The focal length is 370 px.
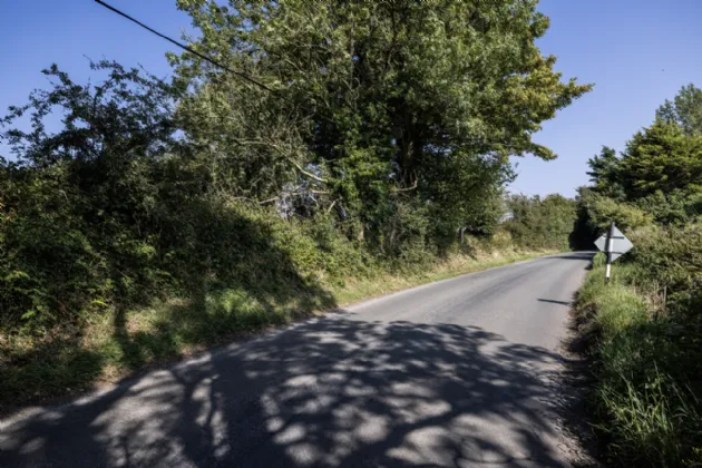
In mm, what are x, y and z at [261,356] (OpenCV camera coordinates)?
(-1334, 1815, 5508)

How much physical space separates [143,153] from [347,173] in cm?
732

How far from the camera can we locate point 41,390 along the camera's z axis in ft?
12.8

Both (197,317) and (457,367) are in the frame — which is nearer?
(457,367)

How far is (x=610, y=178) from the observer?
32.8 meters

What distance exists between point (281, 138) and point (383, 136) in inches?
156

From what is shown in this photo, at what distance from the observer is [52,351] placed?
4.50 metres

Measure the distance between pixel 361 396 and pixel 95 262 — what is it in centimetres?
461

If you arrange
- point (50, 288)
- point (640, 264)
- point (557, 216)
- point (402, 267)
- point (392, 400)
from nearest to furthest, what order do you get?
point (392, 400) → point (50, 288) → point (640, 264) → point (402, 267) → point (557, 216)

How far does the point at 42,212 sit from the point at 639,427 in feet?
25.1

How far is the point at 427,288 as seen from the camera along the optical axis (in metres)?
13.6

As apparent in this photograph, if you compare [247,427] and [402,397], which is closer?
[247,427]

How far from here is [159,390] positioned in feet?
13.7

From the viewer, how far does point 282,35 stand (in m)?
12.2

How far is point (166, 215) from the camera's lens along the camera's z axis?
717 centimetres

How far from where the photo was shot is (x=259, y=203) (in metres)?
11.6

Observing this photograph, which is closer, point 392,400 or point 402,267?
point 392,400

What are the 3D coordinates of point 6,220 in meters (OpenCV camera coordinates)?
(-4.62, -0.19, 4.96)

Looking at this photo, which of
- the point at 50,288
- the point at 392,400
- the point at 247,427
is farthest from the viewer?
the point at 50,288

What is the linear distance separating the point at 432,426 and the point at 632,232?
16.2m

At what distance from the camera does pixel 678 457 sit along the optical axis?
8.70ft

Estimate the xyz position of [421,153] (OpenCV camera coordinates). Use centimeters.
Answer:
(325, -371, 1702)

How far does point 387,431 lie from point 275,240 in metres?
7.34
